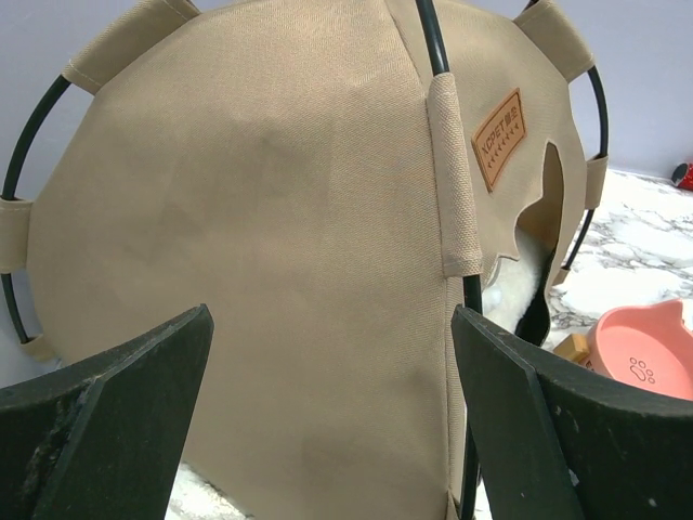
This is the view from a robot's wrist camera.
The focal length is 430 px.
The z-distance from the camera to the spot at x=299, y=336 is 213 mm.
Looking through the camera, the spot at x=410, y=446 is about 194 mm away.
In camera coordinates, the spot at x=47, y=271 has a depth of 300 mm.
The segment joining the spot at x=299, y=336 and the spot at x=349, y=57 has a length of 131 mm.
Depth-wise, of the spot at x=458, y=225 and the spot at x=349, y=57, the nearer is the spot at x=458, y=225.
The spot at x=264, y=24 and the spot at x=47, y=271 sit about 235 mm from each other.
